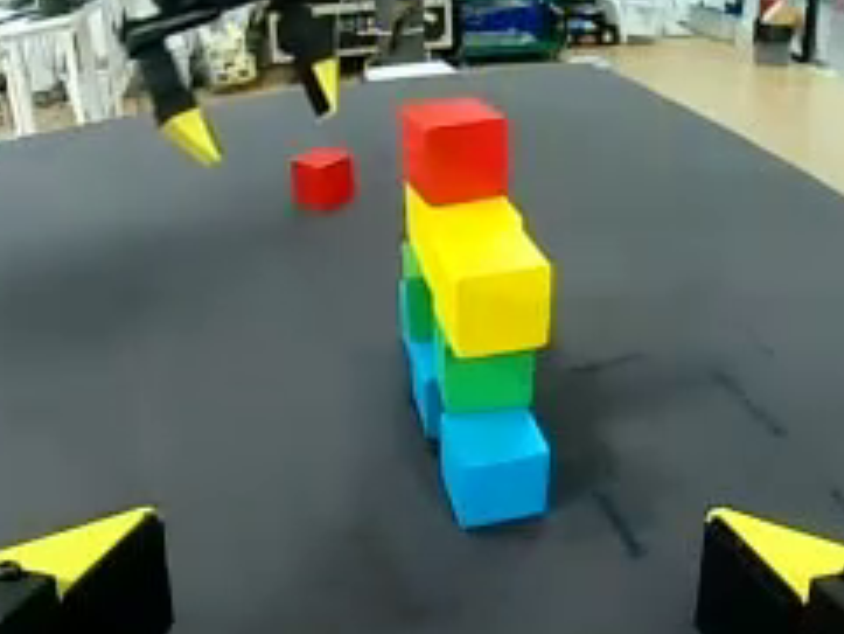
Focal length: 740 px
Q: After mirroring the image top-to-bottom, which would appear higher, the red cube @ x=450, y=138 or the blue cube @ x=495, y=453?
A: the blue cube
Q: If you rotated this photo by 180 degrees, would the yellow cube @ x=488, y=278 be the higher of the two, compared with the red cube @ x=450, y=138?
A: yes
